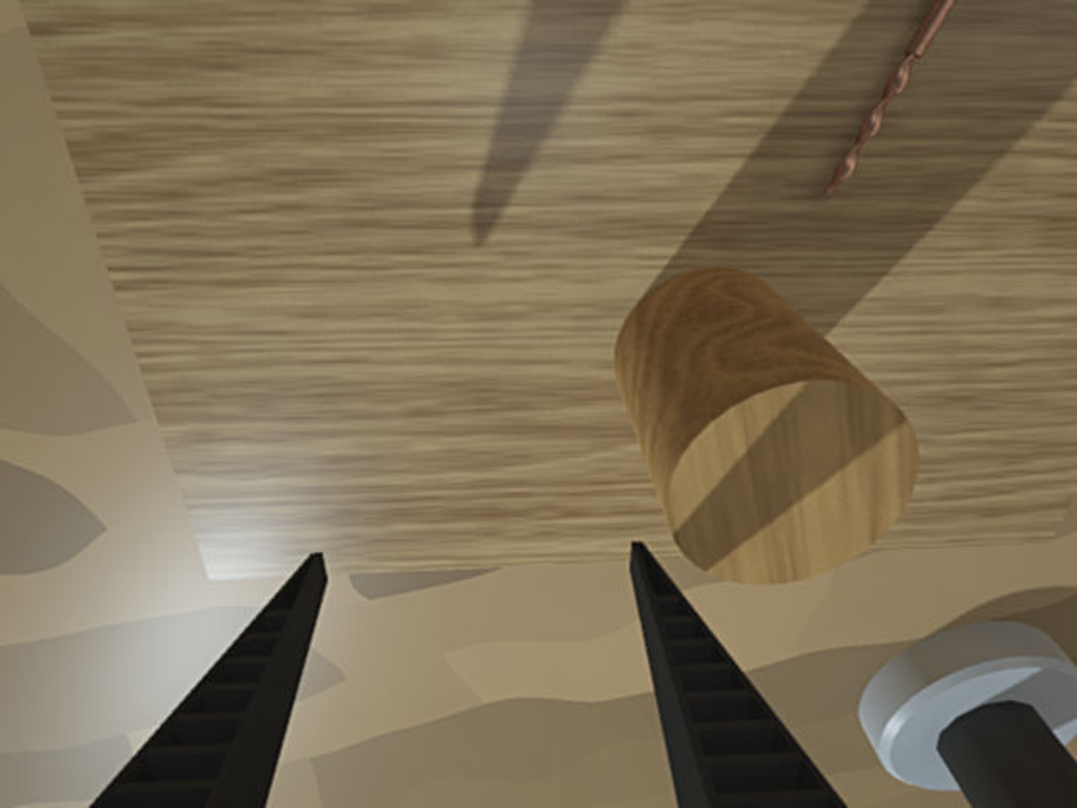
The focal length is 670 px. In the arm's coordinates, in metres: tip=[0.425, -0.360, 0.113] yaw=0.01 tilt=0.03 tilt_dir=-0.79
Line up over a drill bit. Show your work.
Drill bit: at (892, 88)
Where the gripper would land: (480, 437)
Offset right in the image ≈ 0.108 m
Offset up in the image ≈ 0.102 m
Image right, in the arm's axes = (cos(yaw), sin(yaw)) = (cos(0.01), sin(0.01)) = (1.000, 0.010)
Image up, in the arm's axes = (-sin(yaw), cos(yaw)) = (-0.010, 1.000)
Move = offset right × image right + offset up × image up = 0.108 × (1.000, 0.010) + 0.102 × (-0.010, 1.000) = (0.107, 0.103) m
Goal = tip + move = (0.425, -0.360) + (0.107, 0.103) = (0.532, -0.257) m
Distance to move = √(0.107² + 0.103²) = 0.149 m
Lined up before the move (within 0.02 m)? 0.149 ≥ 0.02, so no
